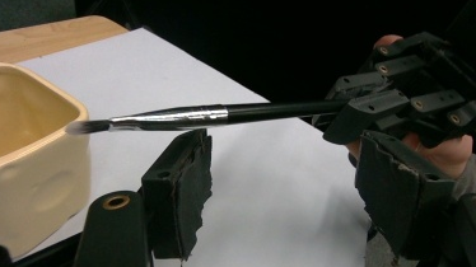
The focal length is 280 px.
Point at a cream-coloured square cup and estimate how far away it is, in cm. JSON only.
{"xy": [27, 160], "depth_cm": 15.8}
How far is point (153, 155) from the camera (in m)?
0.33
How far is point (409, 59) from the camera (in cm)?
17.2
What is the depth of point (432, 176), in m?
0.07
